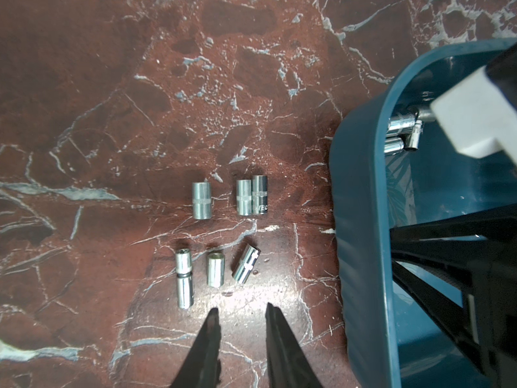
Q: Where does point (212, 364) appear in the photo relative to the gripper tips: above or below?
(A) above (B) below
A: B
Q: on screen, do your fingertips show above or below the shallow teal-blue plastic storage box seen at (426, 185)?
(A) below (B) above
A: A
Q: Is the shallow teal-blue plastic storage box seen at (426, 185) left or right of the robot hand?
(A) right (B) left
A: A
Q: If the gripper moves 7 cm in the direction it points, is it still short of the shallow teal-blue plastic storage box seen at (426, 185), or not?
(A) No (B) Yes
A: B
